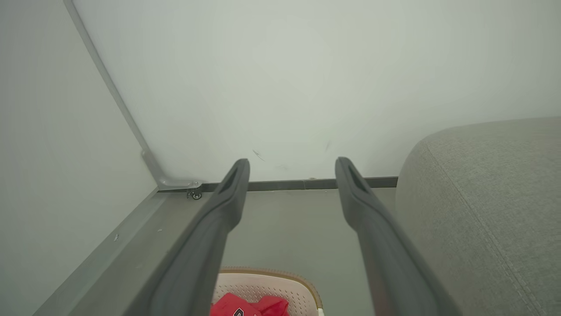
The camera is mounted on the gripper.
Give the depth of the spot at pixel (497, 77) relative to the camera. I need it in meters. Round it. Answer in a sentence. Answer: The spot at pixel (497, 77) appears at a camera distance of 0.54 meters.
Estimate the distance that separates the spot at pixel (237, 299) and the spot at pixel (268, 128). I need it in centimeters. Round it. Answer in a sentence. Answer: The direct distance between the spot at pixel (237, 299) and the spot at pixel (268, 128) works out to 54 centimeters.
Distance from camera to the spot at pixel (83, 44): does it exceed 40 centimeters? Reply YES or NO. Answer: YES
